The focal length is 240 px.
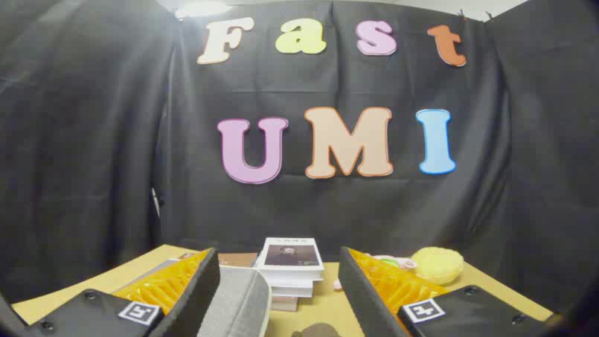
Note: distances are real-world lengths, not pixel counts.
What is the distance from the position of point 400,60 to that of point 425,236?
3.036 ft

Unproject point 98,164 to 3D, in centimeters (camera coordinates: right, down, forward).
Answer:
(-81.6, -0.9, 74.9)

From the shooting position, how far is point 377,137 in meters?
0.986

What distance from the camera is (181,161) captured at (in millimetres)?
1040

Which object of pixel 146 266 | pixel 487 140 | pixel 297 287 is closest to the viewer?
pixel 297 287

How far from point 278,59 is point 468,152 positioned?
101.6 centimetres

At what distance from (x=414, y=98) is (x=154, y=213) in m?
1.363

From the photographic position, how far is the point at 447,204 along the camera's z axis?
2.973 ft

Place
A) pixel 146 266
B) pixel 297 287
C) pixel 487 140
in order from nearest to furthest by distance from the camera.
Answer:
pixel 297 287, pixel 146 266, pixel 487 140

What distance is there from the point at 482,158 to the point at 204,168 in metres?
1.269

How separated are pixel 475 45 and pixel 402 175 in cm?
97.2

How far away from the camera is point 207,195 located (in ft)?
3.386

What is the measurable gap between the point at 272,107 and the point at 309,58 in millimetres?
326

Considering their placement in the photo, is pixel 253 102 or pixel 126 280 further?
pixel 253 102

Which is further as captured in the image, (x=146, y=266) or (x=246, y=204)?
(x=246, y=204)

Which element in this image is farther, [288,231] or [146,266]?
[288,231]

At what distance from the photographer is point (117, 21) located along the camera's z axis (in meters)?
0.734

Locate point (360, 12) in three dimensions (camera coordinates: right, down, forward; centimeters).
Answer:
(34.3, -94.6, 101.6)

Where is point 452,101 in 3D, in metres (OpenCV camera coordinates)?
(0.731, -0.350, 0.949)

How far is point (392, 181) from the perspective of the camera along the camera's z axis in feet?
3.174

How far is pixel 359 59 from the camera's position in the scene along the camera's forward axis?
39.65 inches

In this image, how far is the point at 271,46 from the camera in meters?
1.052

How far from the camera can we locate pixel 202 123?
1.046 m
